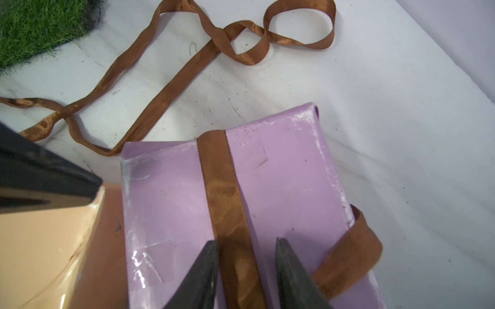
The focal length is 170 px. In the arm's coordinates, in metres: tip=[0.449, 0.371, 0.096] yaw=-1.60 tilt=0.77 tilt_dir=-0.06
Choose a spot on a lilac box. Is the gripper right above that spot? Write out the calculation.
Lilac box: at (166, 214)
Where the gripper would land: (245, 250)
Gap right in the picture ≈ -0.046 m
Gap up in the picture ≈ 0.018 m
Picture right, in the arm's axes = (cos(yaw), sin(yaw)) = (cos(-1.60), sin(-1.60)) = (-0.029, -1.000)
Picture up, in the arm's axes = (-sin(yaw), cos(yaw)) = (1.000, -0.029)
Move = gap right × picture right + gap up × picture up = -0.046 × (-0.029, -1.000) + 0.018 × (1.000, -0.029) = (0.019, 0.045) m
Target = tip + move = (0.449, 0.371) + (0.019, 0.045) = (0.468, 0.416) m
Distance to move = √(0.019² + 0.045²) = 0.049 m
Lined up (within 0.02 m)? 0.049 ≥ 0.02, so no
